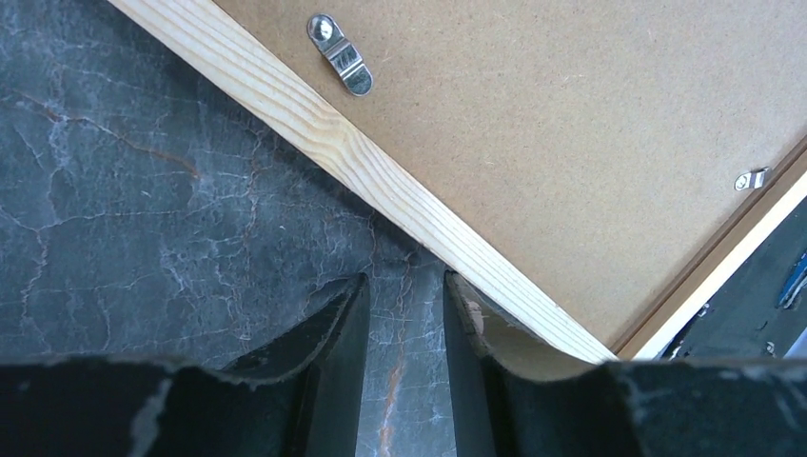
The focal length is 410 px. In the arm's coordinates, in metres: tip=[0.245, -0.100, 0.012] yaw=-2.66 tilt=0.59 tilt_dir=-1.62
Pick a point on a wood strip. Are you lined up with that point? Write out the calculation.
Wood strip: pixel (188, 24)
Spot straight below the gripper: (398, 272)
Gap right in the picture ~ -0.053 m
Gap up in the picture ~ 0.082 m
Picture right, in the arm's axes = (cos(yaw), sin(yaw)) = (cos(-2.66), sin(-2.66)) = (-0.886, -0.463)
Picture up, in the arm's axes = (-sin(yaw), cos(yaw)) = (0.463, -0.886)
Move = gap right * picture right + gap up * picture up = -0.053 * (-0.886, -0.463) + 0.082 * (0.463, -0.886) = (0.085, -0.048) m
Goal = tip + move = (0.245, -0.100) + (0.085, -0.048) = (0.330, -0.148) m
Distance to move = sqrt(0.085**2 + (-0.048)**2) = 0.098 m
Lined up (within 0.02 m)? 0.098 >= 0.02, so no
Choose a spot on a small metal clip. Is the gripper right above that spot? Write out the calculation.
Small metal clip: pixel (326, 35)
Spot straight below the gripper: (398, 272)
Gap right in the picture ~ -0.021 m
Gap up in the picture ~ 0.080 m
Picture right, in the arm's axes = (cos(yaw), sin(yaw)) = (cos(-2.66), sin(-2.66)) = (-0.886, -0.463)
Picture up, in the arm's axes = (-sin(yaw), cos(yaw)) = (0.463, -0.886)
Move = gap right * picture right + gap up * picture up = -0.021 * (-0.886, -0.463) + 0.080 * (0.463, -0.886) = (0.056, -0.061) m
Goal = tip + move = (0.245, -0.100) + (0.056, -0.061) = (0.301, -0.161) m
Distance to move = sqrt(0.056**2 + (-0.061)**2) = 0.083 m
Lined up (within 0.02 m)? 0.083 >= 0.02, so no
